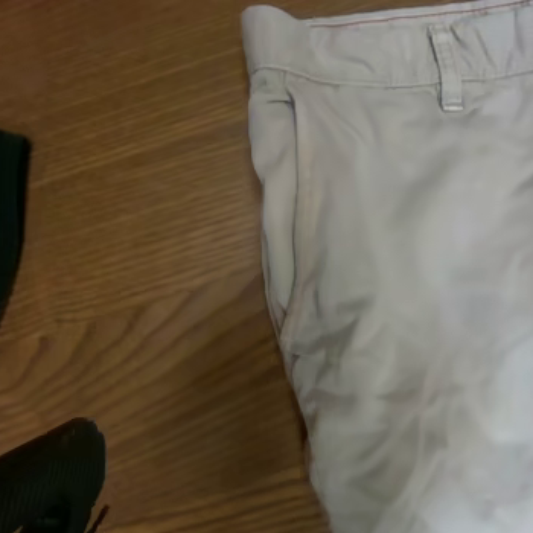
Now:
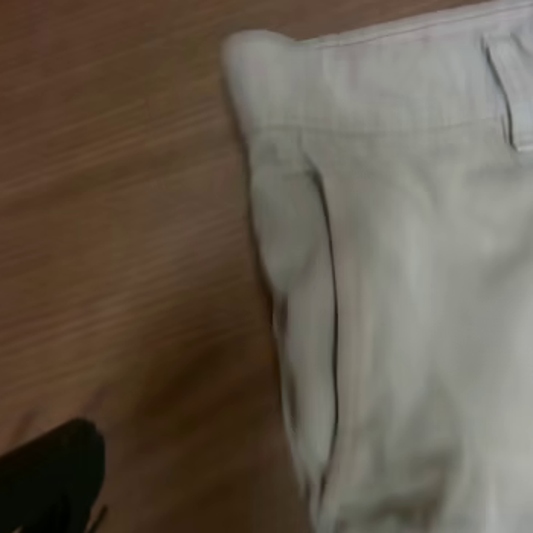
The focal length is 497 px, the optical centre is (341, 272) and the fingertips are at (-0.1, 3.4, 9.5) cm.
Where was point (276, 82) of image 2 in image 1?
[273, 39]
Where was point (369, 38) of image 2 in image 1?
[349, 23]
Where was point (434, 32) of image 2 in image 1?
[397, 23]
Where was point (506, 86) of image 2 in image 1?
[440, 62]
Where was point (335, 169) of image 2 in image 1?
[307, 103]
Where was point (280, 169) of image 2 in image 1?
[268, 96]
